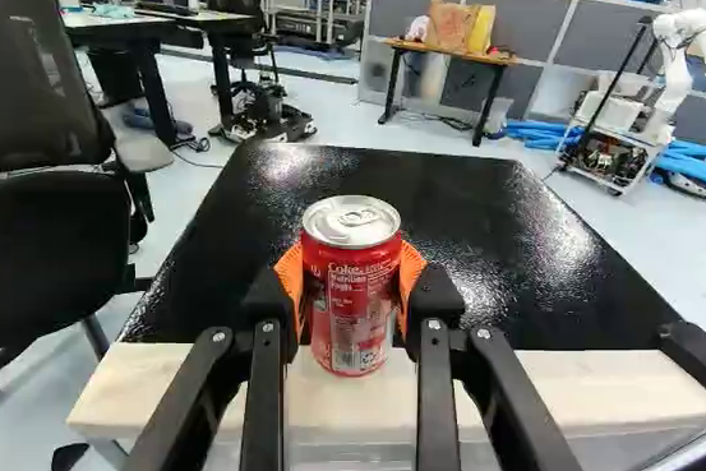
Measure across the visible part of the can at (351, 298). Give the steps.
True span ≈ 11.2 cm
Edge pixels: (351, 195), (351, 375)
Span in pixels = 375 - 195 = 180 px
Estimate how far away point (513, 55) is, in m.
2.560
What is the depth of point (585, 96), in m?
2.217
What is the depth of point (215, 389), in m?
0.112
